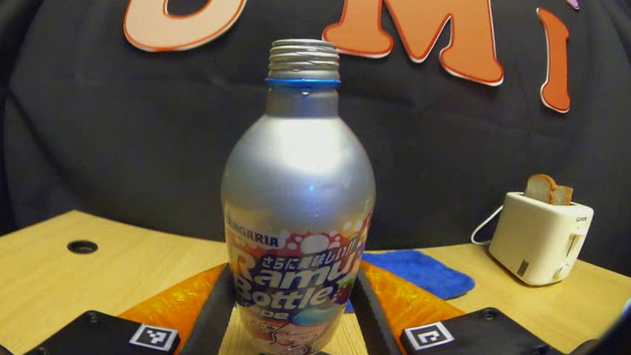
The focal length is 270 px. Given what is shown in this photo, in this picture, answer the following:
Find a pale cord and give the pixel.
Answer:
(484, 224)

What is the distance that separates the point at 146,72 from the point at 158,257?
1.085 feet

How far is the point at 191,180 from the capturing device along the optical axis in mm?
374

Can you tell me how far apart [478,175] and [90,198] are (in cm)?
72.4

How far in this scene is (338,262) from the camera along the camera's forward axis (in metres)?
0.10

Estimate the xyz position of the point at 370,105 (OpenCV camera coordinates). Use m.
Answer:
(0.082, -0.117, 0.369)

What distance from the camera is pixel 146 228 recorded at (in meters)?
0.40

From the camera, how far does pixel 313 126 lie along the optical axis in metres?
0.09

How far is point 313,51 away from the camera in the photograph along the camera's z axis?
3.34 inches

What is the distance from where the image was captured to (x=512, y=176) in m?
0.44

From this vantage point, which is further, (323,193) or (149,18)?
(149,18)

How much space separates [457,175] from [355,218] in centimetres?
42.1

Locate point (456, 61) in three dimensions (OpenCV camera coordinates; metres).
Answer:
(0.248, -0.212, 0.366)

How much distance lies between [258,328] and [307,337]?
0.03 m

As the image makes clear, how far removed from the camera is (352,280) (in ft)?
0.40

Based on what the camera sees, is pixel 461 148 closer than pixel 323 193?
No

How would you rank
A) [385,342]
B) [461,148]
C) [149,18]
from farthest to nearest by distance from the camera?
[461,148] → [149,18] → [385,342]

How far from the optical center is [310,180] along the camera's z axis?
88 millimetres
